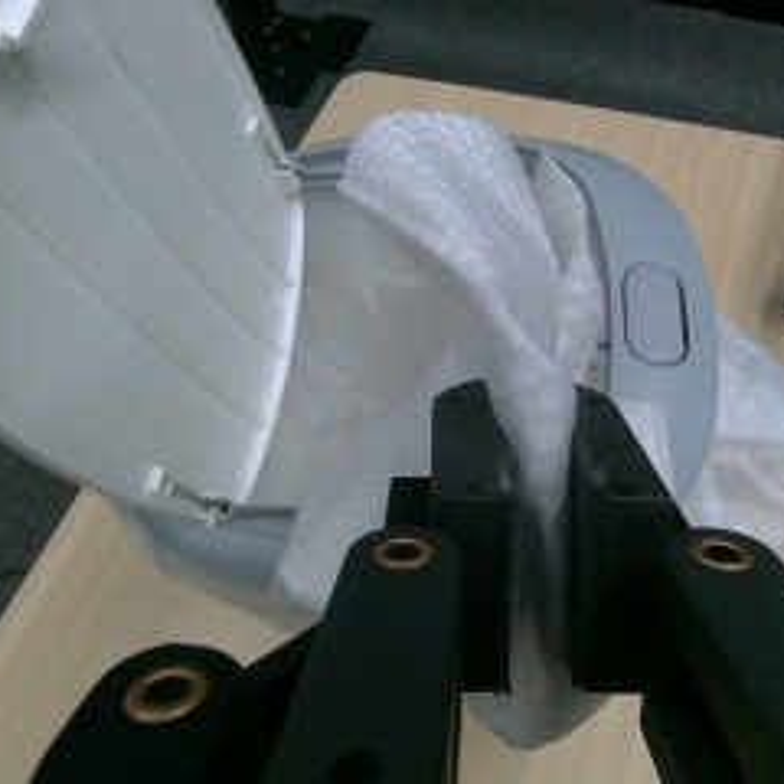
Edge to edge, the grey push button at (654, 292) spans 0.02 metres.
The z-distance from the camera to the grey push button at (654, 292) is 0.24 metres.
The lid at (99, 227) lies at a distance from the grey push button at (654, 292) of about 0.17 metres.
